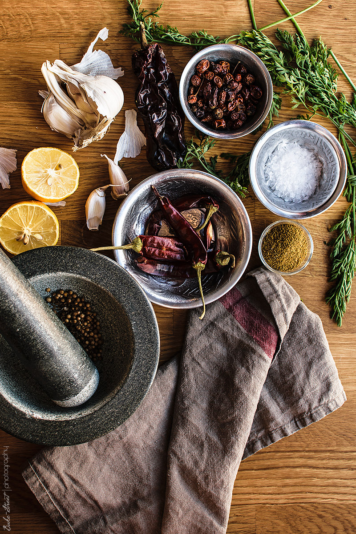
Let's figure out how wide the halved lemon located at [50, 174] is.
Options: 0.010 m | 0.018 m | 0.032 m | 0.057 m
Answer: 0.057 m
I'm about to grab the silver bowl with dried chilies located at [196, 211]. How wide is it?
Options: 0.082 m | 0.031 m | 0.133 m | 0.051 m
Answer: 0.133 m
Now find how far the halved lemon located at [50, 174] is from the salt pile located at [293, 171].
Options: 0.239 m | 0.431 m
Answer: 0.239 m
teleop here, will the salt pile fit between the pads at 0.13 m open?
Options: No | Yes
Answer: Yes
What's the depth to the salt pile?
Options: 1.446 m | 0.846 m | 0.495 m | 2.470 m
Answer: 0.495 m
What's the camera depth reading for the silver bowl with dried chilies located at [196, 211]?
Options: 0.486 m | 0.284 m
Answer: 0.486 m
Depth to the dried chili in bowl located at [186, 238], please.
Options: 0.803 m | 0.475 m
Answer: 0.475 m
